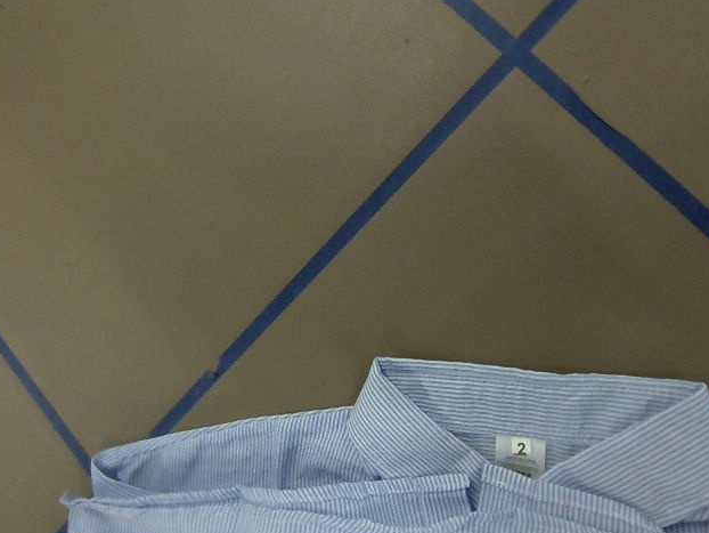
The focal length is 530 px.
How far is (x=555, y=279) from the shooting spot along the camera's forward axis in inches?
10.92

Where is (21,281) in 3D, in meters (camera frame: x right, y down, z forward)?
(-0.251, 0.011, 0.397)

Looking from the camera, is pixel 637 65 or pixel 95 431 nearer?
pixel 637 65

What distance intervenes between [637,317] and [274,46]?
0.851 feet

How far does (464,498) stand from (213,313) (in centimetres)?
18.6

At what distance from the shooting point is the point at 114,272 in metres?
0.366

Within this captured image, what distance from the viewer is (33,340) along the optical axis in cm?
39.3

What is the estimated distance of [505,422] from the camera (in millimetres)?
286

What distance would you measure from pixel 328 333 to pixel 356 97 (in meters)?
0.141

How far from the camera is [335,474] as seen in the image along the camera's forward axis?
311mm

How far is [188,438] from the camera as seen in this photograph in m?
0.343

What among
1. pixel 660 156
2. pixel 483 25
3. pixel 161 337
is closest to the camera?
pixel 660 156

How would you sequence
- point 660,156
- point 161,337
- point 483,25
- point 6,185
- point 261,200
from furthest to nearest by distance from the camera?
point 6,185
point 161,337
point 261,200
point 483,25
point 660,156

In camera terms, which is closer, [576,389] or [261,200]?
[576,389]

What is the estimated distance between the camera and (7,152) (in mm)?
399

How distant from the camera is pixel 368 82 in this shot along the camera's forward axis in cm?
30.8

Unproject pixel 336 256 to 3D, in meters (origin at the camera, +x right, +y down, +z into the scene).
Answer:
(-0.011, -0.006, 0.314)

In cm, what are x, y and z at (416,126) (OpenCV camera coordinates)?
(3.5, -8.0, 30.0)

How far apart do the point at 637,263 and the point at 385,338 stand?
13.8cm

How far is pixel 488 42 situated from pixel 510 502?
24.9cm

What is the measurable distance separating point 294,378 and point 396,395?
0.211 feet

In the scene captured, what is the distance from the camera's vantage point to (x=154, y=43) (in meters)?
0.354

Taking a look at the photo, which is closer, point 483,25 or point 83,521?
point 483,25
